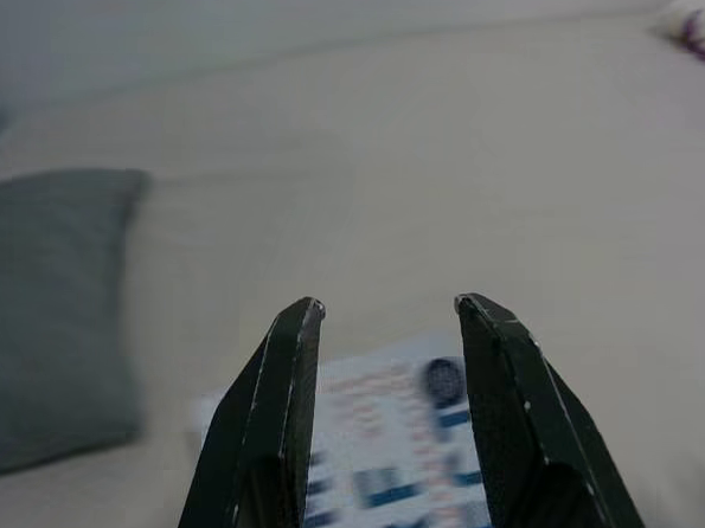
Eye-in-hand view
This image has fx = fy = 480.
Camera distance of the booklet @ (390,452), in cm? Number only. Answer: 37.3
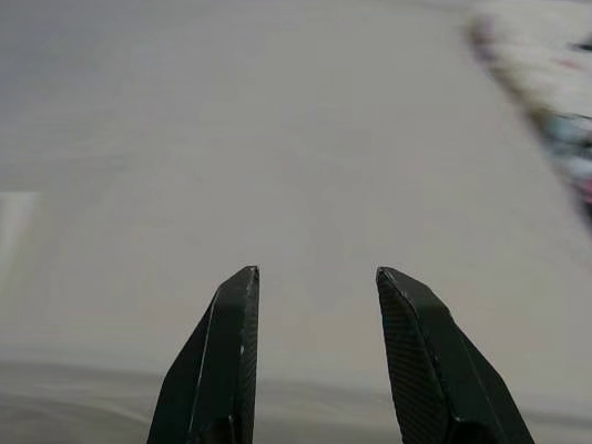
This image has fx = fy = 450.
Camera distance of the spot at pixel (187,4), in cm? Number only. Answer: 82.9
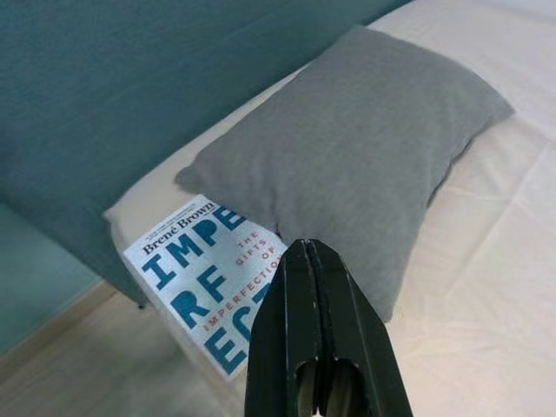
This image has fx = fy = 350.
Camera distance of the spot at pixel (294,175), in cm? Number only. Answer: 35.4
